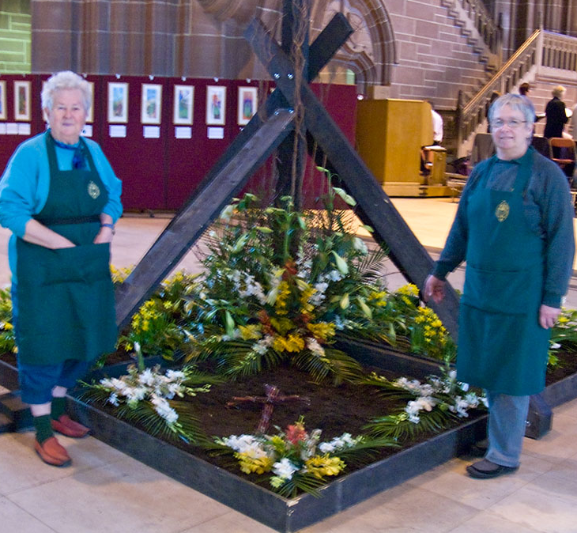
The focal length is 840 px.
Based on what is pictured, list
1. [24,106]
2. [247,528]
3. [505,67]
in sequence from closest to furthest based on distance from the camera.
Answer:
[247,528] → [24,106] → [505,67]

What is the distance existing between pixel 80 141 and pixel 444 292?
201 cm

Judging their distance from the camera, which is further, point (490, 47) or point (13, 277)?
point (490, 47)

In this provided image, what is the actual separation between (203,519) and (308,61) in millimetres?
2651

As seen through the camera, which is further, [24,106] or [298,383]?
[24,106]

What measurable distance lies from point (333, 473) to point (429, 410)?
0.83 m

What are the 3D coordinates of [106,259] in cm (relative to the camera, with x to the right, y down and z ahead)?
(-73, -3, 335)

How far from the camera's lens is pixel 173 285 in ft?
16.8

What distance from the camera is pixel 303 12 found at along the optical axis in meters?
4.45

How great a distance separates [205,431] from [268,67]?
2.05 m

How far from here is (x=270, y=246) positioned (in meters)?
4.65

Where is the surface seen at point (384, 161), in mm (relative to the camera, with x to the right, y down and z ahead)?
(1593, -1737, 13904)

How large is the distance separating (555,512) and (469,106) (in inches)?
622

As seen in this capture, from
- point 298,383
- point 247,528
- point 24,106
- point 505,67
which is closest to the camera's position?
point 247,528

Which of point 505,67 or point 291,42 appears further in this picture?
point 505,67

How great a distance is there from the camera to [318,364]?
4.32 metres

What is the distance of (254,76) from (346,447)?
903 centimetres

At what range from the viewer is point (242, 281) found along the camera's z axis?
4494mm

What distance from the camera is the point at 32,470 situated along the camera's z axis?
326 cm

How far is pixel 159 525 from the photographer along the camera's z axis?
9.26 ft

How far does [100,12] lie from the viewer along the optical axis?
11174 mm

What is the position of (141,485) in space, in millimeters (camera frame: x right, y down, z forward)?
(-549, 817, 3132)

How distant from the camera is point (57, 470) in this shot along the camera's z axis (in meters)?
3.26
